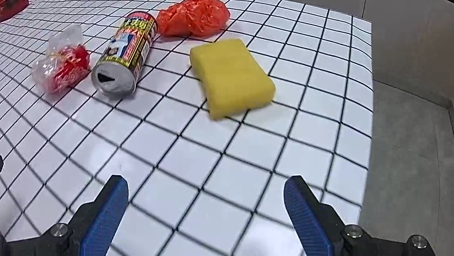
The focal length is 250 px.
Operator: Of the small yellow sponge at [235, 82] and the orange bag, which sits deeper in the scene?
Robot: orange bag
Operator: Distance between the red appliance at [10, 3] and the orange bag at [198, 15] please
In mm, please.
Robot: 871
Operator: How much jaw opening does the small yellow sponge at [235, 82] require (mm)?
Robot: 63
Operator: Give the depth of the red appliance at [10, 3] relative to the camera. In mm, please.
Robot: 682
